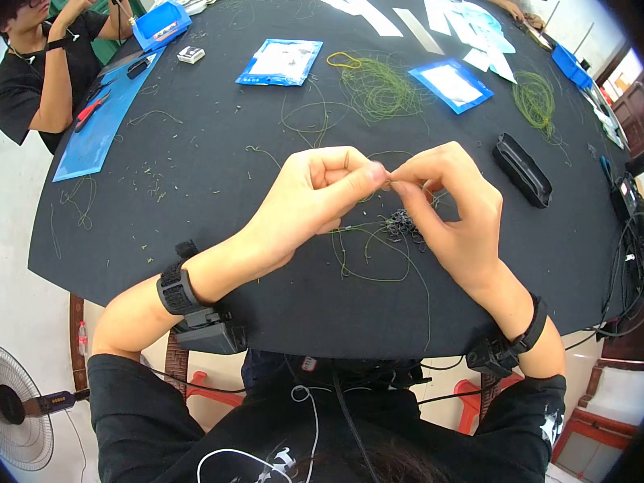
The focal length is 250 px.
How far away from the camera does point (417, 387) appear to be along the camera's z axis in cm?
87.9

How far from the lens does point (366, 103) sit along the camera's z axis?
0.904 feet

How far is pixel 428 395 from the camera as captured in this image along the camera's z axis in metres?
0.888

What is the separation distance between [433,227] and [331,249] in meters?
0.108

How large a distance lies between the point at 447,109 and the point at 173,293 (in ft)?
1.270

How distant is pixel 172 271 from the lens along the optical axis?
0.167 meters

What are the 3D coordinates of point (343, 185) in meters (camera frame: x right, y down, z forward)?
(0.014, -0.036, 0.156)

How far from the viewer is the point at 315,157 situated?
17.2cm

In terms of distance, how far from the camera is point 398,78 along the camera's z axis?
0.286 m

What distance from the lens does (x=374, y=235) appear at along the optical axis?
0.794ft

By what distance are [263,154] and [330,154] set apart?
4.72 inches

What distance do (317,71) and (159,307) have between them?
35.1 cm

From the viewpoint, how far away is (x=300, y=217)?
0.495 ft

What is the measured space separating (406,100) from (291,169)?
223mm

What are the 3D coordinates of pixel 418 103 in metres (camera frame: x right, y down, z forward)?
(0.133, -0.186, 0.277)

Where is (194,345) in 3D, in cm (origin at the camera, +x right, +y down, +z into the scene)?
(-11.6, 9.5, 18.8)

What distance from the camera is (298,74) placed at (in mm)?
284
